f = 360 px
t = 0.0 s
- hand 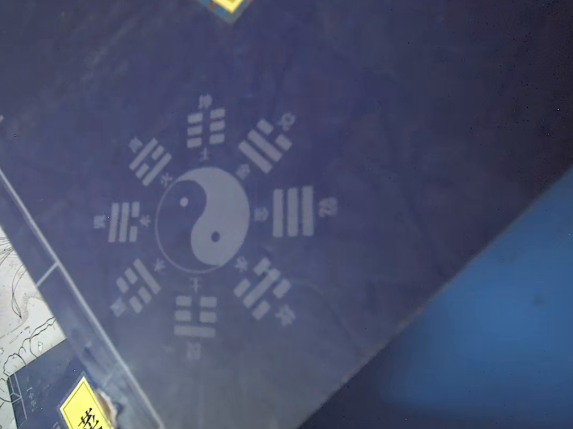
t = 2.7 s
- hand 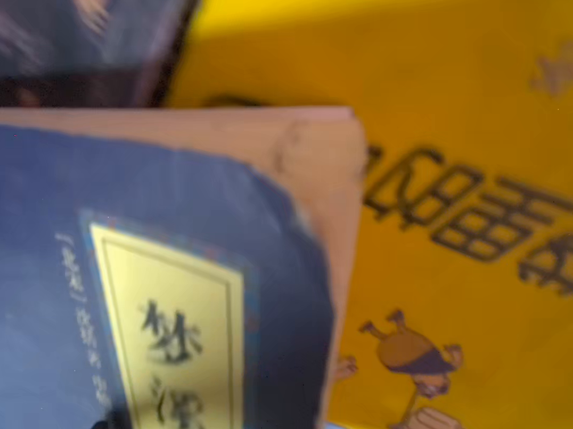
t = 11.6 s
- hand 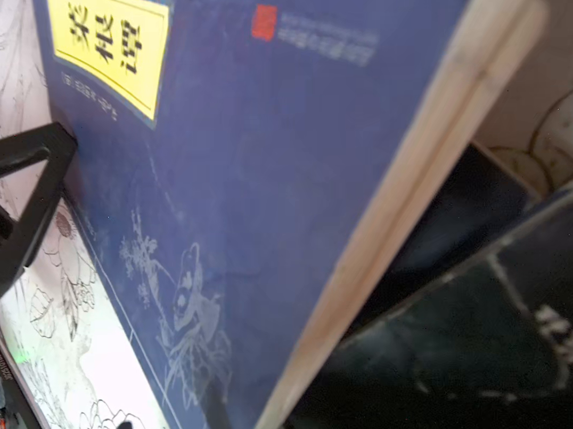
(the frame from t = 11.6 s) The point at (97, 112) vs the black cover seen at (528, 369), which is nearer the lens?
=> the black cover seen at (528, 369)
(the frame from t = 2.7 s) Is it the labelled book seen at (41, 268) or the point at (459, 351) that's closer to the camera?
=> the labelled book seen at (41, 268)
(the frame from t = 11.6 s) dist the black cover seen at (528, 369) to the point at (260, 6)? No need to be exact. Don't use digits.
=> eight centimetres
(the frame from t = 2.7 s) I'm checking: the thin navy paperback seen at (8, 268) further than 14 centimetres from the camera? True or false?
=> false
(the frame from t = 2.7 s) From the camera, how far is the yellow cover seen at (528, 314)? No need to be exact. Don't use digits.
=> eight centimetres
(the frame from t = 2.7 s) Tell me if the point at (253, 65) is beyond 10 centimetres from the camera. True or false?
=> false
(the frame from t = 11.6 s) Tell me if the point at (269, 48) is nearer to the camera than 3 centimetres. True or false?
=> false
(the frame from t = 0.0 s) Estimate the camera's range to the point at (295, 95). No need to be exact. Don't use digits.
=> eight centimetres
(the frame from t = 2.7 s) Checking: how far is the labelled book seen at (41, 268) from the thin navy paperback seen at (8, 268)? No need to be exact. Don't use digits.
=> one centimetre
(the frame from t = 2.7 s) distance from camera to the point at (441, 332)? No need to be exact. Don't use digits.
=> nine centimetres
